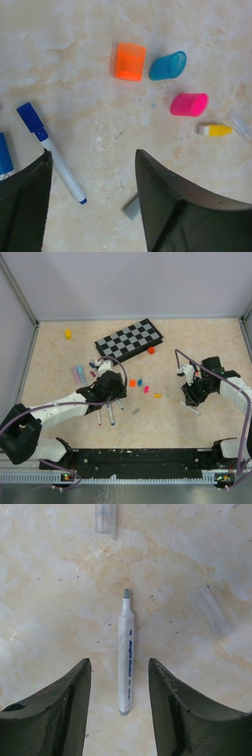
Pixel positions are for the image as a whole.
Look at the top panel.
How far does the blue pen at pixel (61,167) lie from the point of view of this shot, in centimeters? About 20 cm from the camera.
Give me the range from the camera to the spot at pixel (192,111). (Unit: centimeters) Around 22 cm.
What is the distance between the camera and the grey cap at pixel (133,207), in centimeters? Around 23 cm.
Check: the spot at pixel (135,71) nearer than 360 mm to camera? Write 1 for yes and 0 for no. 1
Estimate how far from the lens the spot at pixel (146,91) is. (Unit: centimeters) Its depth is about 23 cm.
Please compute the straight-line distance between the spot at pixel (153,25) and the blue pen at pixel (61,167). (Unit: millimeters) It comes to 162 mm.
